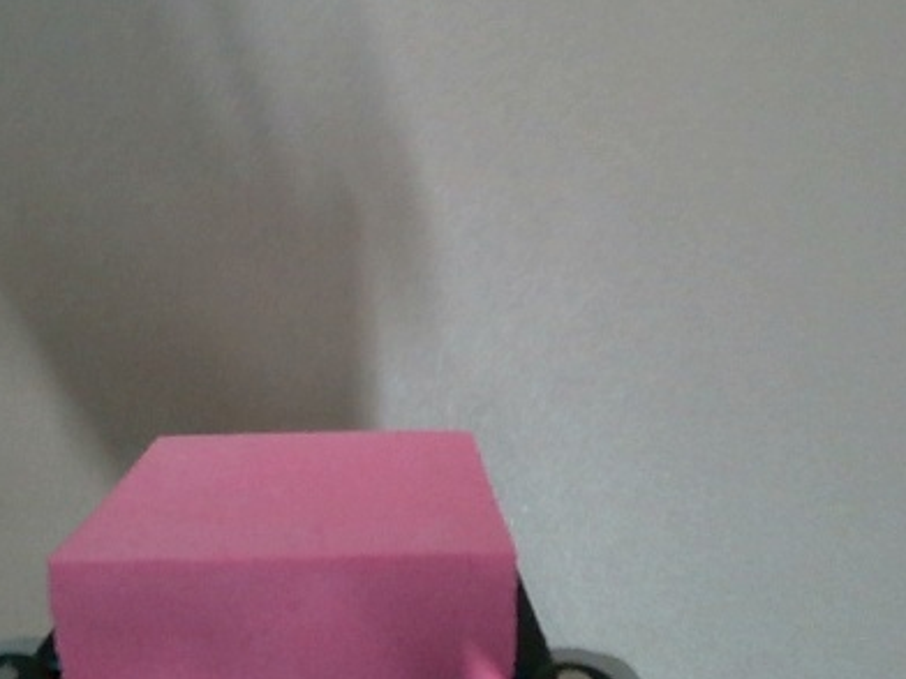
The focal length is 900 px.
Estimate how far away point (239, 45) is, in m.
0.202
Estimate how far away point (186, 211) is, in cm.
20.8
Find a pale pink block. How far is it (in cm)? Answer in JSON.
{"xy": [285, 606], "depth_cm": 11.5}
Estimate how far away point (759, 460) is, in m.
0.233
